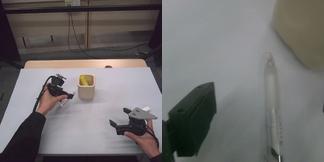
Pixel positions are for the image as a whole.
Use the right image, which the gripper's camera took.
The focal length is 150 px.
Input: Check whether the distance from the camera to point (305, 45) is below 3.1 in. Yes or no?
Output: No
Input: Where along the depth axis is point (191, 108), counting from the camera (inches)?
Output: Around 2.7 in
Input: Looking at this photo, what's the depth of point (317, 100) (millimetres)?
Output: Around 136 mm
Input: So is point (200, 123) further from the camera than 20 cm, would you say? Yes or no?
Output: No
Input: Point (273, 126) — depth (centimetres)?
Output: Around 12.7 cm
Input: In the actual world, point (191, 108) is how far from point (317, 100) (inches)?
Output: Around 4.6 in
